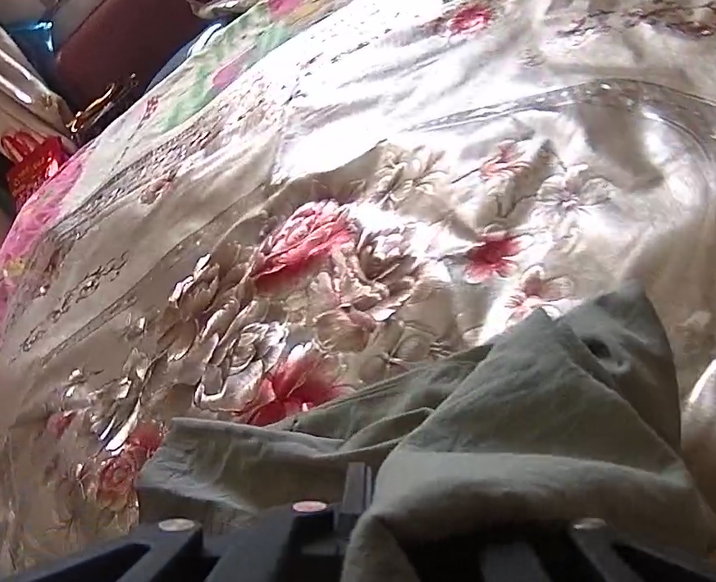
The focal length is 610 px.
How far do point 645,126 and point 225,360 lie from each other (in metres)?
0.319

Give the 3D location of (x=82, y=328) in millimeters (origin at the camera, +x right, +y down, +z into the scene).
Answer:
(-306, 37, 630)

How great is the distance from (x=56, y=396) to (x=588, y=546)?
1.941 ft

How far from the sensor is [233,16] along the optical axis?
1778 mm

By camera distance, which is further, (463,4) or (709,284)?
(463,4)

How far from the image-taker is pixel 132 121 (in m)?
1.188

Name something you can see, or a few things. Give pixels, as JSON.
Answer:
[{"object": "pinched cloth", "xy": [504, 430]}]

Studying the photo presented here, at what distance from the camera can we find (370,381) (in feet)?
1.066

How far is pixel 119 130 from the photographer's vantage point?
1225 millimetres

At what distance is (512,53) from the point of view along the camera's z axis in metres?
0.472

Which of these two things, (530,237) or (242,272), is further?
(242,272)

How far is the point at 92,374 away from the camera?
542 millimetres

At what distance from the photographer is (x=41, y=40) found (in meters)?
2.070

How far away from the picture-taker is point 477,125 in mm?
421

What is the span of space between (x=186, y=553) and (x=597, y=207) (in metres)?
0.281

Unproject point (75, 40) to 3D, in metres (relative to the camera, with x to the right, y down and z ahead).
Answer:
(-1.094, -0.987, 2.057)

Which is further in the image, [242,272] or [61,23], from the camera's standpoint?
[61,23]

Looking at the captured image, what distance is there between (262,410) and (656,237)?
0.244 metres
